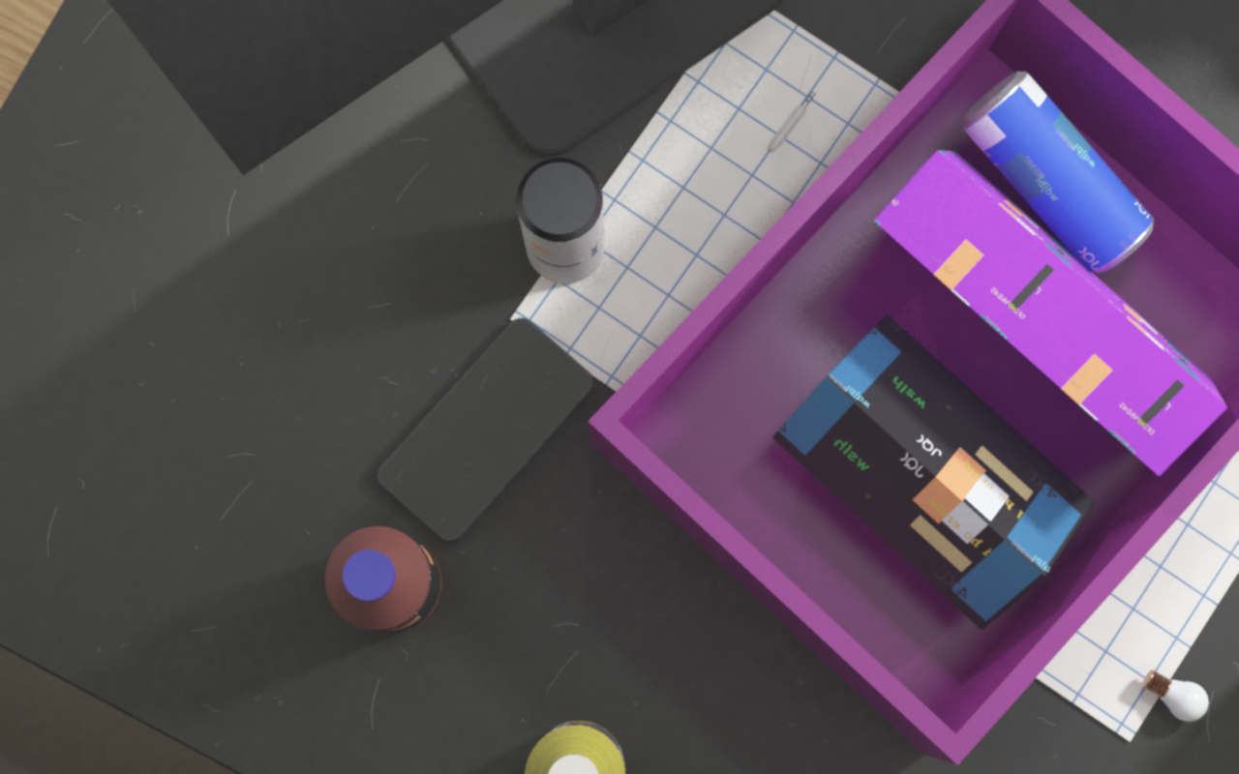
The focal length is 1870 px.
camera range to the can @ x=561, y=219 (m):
1.1
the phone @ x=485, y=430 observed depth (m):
1.2
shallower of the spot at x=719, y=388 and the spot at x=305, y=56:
spot at x=305, y=56
